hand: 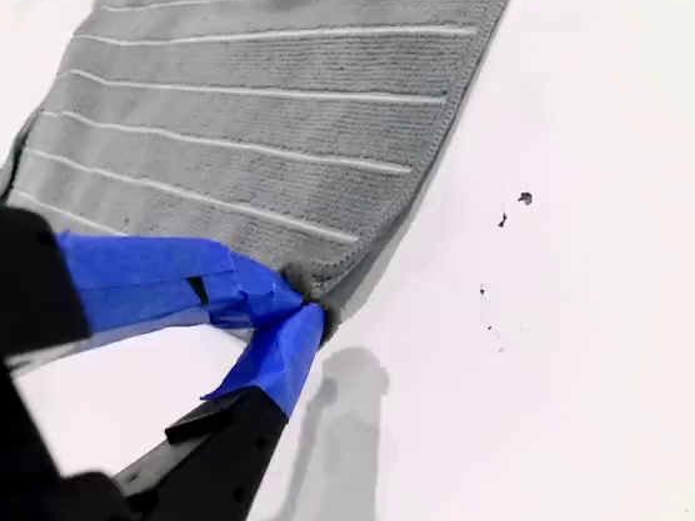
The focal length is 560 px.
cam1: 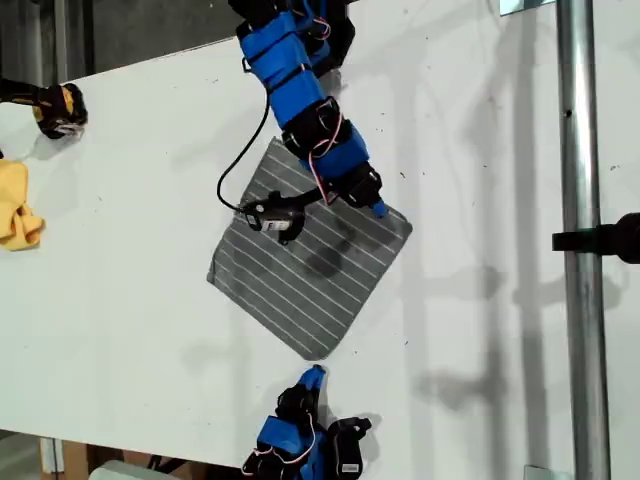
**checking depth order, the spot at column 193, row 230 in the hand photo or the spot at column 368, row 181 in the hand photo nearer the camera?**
The spot at column 368, row 181 in the hand photo

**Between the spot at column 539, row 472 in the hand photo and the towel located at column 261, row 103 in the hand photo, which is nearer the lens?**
The spot at column 539, row 472 in the hand photo

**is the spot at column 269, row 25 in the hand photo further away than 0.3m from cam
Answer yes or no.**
No

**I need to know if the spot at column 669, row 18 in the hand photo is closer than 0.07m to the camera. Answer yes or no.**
No

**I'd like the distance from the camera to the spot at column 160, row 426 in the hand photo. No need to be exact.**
0.19m

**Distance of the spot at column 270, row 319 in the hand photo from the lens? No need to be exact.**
0.12m

